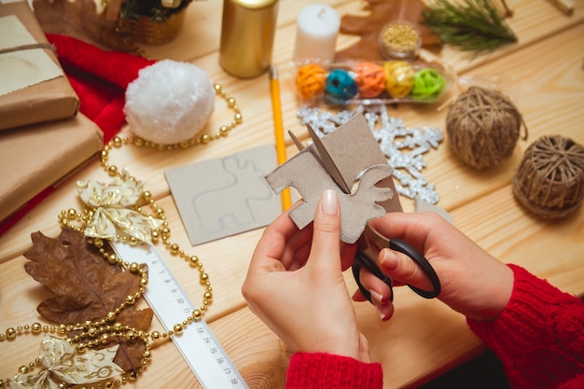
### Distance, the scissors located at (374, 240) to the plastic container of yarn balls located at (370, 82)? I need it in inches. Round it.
8 inches.

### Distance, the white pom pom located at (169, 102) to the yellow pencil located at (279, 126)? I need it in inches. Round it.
4 inches.

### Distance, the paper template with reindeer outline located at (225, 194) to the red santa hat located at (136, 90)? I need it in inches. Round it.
4 inches.

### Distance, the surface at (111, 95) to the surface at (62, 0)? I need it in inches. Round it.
4 inches.

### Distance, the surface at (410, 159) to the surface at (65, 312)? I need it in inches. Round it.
12 inches.

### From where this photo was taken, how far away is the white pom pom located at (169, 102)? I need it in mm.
747 millimetres.

